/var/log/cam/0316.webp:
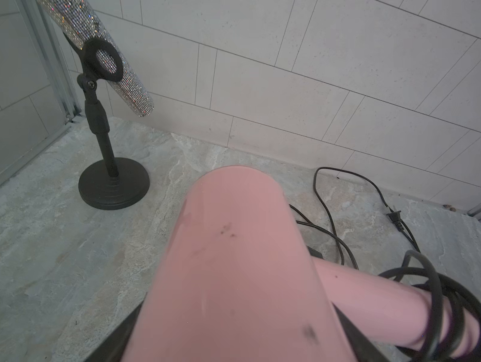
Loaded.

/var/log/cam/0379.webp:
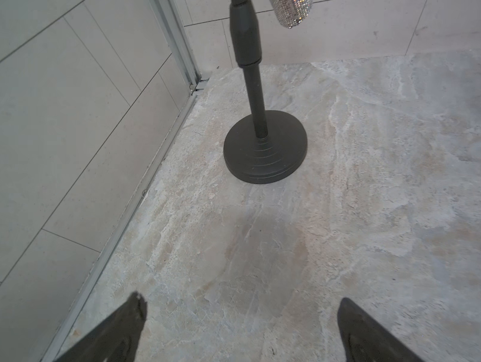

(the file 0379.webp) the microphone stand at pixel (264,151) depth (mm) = 254
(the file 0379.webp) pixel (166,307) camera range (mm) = 196
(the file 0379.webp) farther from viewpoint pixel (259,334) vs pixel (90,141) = pixel (90,141)
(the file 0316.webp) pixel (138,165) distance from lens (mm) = 391
